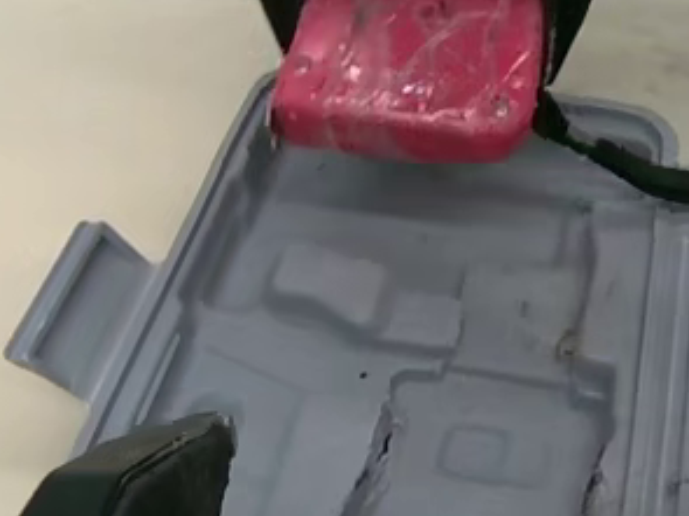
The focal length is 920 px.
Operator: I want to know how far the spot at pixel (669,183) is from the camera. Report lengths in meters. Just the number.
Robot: 0.227
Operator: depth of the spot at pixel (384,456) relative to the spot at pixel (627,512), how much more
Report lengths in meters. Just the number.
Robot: 0.030
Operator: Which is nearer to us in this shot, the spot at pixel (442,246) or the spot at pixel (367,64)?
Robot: spot at pixel (367,64)
